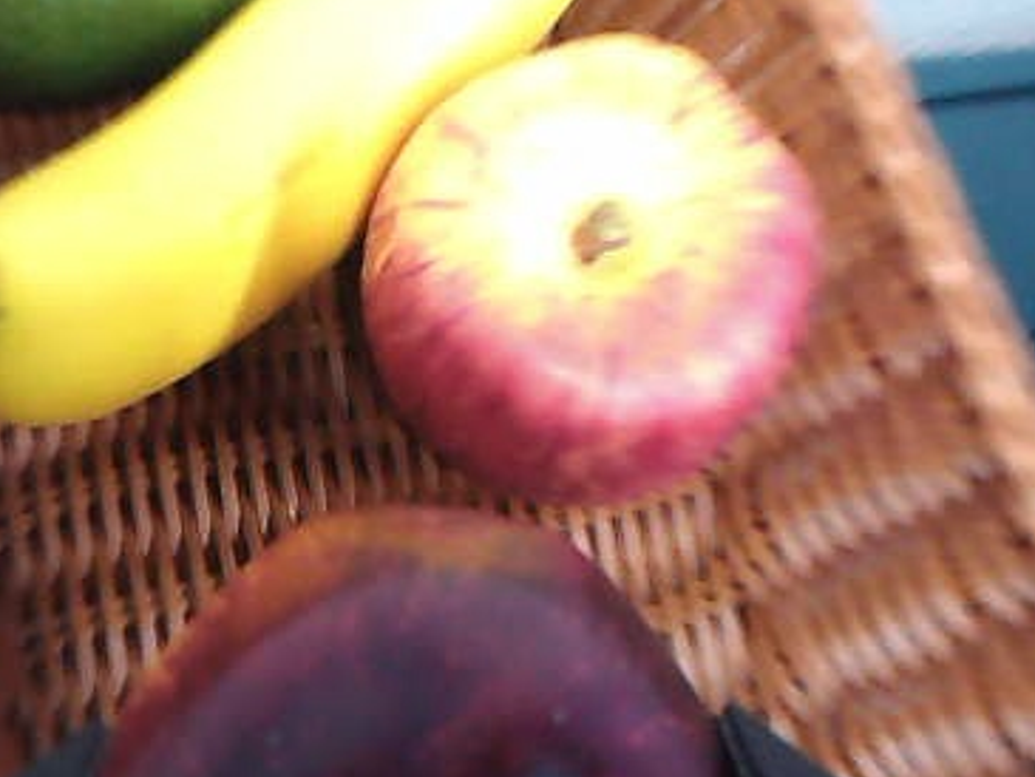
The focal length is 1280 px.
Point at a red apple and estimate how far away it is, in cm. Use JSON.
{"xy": [591, 259], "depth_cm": 18.6}
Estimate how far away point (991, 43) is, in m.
0.310
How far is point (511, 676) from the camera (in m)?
0.091
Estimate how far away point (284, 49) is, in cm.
21.2
